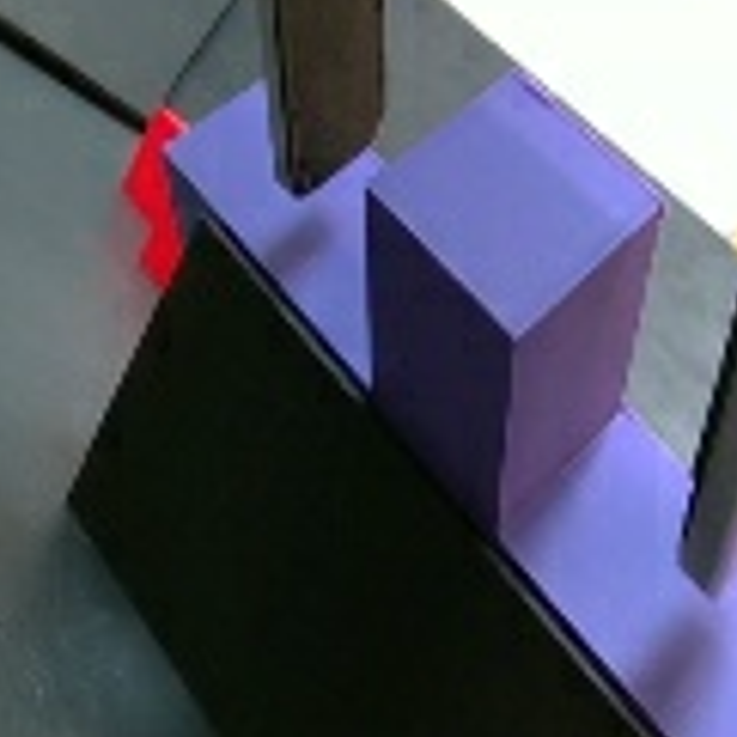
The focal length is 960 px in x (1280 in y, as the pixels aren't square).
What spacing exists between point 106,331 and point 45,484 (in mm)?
87

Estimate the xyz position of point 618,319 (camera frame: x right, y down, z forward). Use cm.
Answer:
(3.8, -0.5, 14.3)

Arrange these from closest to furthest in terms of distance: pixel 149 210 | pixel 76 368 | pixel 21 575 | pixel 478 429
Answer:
pixel 478 429, pixel 21 575, pixel 76 368, pixel 149 210

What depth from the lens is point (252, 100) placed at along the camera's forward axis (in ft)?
0.65

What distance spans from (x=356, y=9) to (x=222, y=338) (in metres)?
0.05

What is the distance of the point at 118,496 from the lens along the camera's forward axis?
0.585ft

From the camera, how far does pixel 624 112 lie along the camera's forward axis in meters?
0.77

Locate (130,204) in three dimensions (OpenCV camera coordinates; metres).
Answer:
(-0.094, -0.048, 0.396)

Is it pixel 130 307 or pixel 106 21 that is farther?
pixel 106 21

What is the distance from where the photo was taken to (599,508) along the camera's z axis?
0.15 m

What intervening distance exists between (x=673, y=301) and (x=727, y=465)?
1.192ft

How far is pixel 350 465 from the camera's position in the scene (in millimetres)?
155

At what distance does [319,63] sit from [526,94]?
0.03 metres

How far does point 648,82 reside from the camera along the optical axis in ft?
2.47

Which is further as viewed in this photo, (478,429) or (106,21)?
(106,21)

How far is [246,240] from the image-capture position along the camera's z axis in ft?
0.59

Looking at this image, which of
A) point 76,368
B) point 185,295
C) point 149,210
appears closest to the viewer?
point 185,295

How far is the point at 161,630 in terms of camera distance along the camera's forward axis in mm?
169

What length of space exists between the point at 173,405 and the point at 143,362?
0.01m

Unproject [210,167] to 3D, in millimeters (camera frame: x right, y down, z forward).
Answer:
(-30, -28, 190)

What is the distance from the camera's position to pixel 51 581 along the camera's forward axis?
0.16m

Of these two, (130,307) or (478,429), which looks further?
(130,307)

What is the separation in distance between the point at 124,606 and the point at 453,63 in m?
0.43
